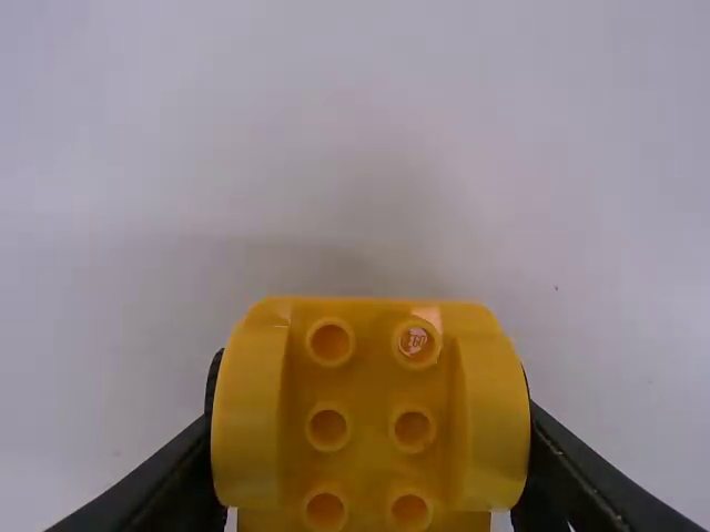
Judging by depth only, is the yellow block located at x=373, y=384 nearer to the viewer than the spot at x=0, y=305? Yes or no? Yes.
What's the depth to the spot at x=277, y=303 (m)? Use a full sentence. The spot at x=277, y=303 sits 0.086 m from the camera.
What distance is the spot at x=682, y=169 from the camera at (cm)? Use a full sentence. Measured from the camera, the spot at x=682, y=169 is 11.1 cm away.
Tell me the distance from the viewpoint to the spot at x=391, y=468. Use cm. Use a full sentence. The spot at x=391, y=468 appears at a camera distance of 6.4 cm.
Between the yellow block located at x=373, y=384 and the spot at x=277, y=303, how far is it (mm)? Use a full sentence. The 3D distance between the spot at x=277, y=303 and the yellow block located at x=373, y=384 comes to 25 mm.
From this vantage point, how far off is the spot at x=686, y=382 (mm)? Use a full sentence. The spot at x=686, y=382 sits 120 mm from the camera.
